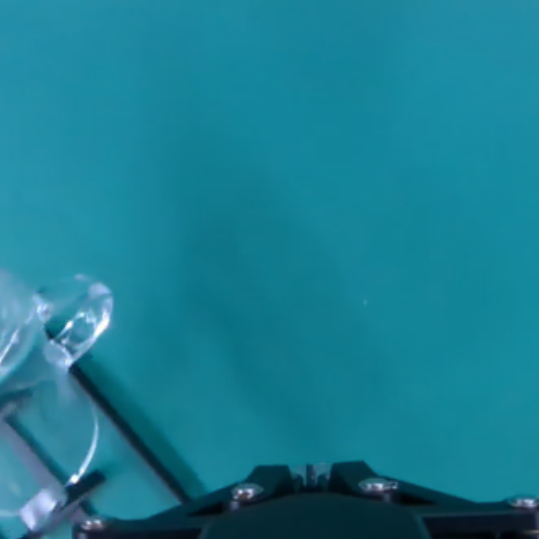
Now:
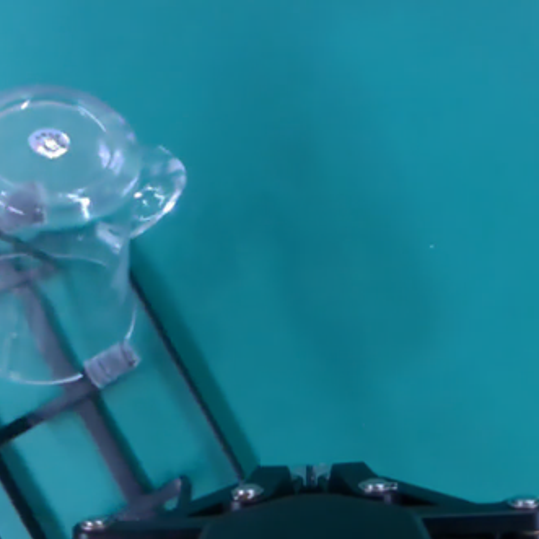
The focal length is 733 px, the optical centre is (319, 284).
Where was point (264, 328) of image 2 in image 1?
[218, 399]
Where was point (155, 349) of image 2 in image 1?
[125, 451]
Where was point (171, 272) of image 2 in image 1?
[116, 378]
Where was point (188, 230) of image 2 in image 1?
[118, 334]
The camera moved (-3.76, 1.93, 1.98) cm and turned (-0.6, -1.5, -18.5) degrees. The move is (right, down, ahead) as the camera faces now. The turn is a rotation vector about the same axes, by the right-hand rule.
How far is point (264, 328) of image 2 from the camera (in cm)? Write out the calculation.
Same point in image 1: (218, 399)
Lens distortion: small
Without the rotation = (218, 399) rotated by (0.6, 1.5, 18.5) degrees = (207, 356)
Parallax in x = 207 - 264 = -57 px
Pixels from centre = 207 - 319 = -112 px
Depth = (focal length * move right - pixels from centre * move ahead) / parallax = (733 * (-3.76) - (-112) * 1.98) / (-57) = (-2756.08 - (-221.76)) / (-57) = -2534.32 / (-57) = 44.5 cm
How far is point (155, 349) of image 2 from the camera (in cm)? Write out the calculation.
Same point in image 1: (125, 451)
Lens distortion: small
Without the rotation = (125, 451) rotated by (0.6, 1.5, 18.5) degrees = (104, 375)
Parallax in x = 104 - 155 = -51 px
Pixels from centre = 104 - 319 = -215 px
Depth = (focal length * move right - pixels from centre * move ahead) / parallax = (733 * (-3.76) - (-215) * 1.98) / (-51) = (-2756.08 - (-425.7)) / (-51) = -2330.38 / (-51) = 45.7 cm
